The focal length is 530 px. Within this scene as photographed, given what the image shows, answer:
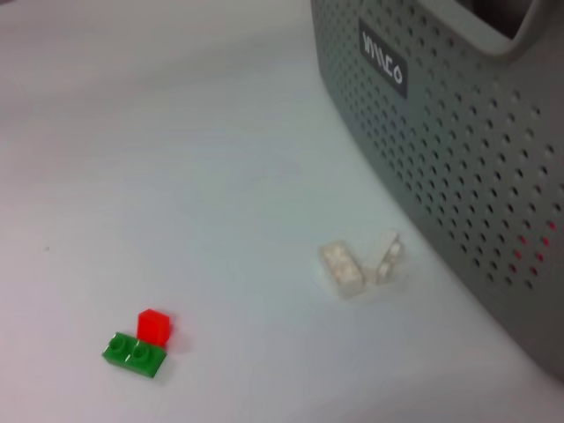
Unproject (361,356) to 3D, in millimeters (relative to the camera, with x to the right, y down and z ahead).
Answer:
(39, 75, 285)

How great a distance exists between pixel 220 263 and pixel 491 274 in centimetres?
16.2

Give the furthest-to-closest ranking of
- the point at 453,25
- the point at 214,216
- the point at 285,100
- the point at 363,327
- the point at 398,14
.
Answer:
1. the point at 285,100
2. the point at 214,216
3. the point at 363,327
4. the point at 398,14
5. the point at 453,25

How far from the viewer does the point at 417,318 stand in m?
0.294

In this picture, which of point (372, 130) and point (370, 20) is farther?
point (372, 130)

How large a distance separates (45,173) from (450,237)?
0.315m

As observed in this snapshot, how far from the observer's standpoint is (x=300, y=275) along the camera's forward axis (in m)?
0.324

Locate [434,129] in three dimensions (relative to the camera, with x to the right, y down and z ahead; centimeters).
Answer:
(6.8, -3.9, 24.8)

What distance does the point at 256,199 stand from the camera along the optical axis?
37.0cm

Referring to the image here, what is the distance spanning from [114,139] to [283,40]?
0.587 ft

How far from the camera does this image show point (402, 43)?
24.7 centimetres

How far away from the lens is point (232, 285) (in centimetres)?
32.7

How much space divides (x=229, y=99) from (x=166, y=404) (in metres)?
0.257

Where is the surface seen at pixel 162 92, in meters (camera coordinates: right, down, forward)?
(-0.110, -0.107, 0.470)

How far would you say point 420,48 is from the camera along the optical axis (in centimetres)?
23.2

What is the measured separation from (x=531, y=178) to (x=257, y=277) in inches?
6.98

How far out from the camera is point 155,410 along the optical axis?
0.932ft

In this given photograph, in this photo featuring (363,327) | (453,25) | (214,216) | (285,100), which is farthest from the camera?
(285,100)

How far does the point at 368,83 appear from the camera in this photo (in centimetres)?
30.6

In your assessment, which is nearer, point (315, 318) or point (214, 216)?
point (315, 318)

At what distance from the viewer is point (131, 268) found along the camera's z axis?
0.348 metres

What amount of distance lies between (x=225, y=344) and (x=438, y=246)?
5.19 inches
